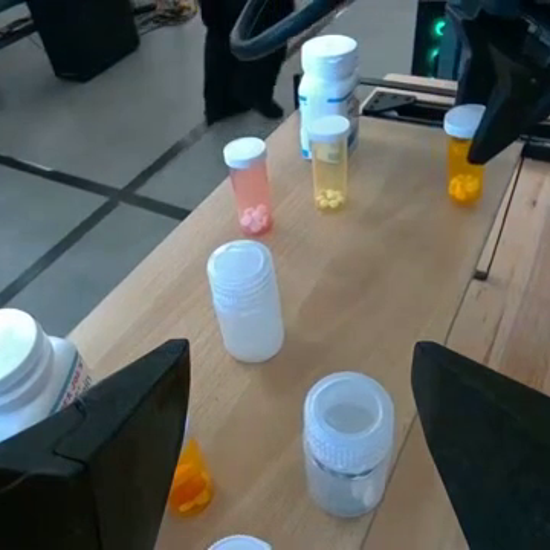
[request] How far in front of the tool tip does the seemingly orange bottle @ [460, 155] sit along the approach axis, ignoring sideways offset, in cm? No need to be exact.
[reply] approx. 24 centimeters
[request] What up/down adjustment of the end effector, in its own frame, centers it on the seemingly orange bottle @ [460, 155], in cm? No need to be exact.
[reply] up by 2 centimeters
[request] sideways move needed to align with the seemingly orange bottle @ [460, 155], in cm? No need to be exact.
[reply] right by 12 centimeters
